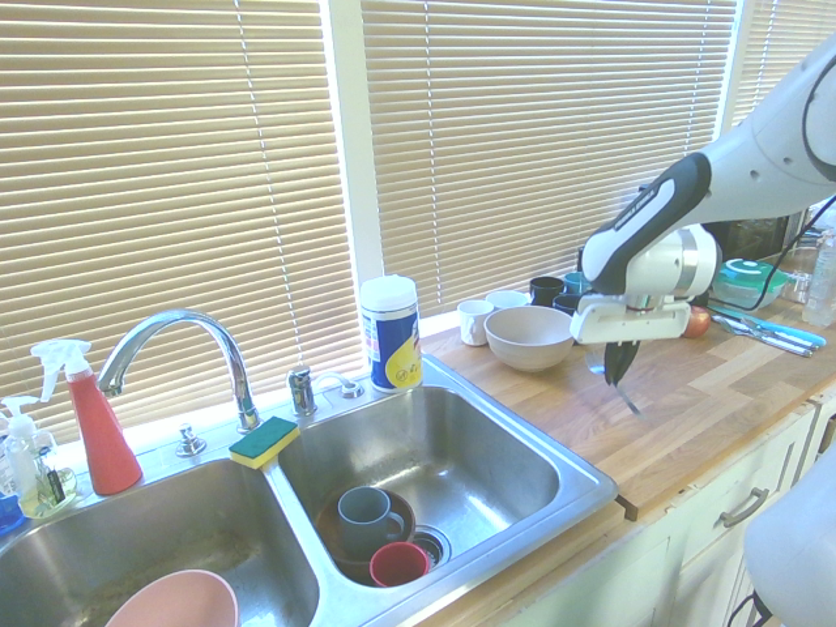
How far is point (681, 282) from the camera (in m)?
0.683
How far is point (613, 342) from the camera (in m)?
0.871
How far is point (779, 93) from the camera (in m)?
0.450
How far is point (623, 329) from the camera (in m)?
0.851
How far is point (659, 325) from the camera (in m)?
0.859
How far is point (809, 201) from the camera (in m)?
0.489
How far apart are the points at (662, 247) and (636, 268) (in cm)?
4.6
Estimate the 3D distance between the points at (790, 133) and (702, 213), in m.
0.113
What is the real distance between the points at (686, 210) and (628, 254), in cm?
9.9
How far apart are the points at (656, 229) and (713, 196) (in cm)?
7.2
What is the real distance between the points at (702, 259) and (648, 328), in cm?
20.9
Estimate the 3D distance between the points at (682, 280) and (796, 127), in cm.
27.1
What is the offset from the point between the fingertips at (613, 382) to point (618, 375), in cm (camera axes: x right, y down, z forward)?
0.2, -1.4, -2.0
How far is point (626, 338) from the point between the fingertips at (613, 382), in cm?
10.4
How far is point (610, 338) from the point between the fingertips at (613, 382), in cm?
11.3
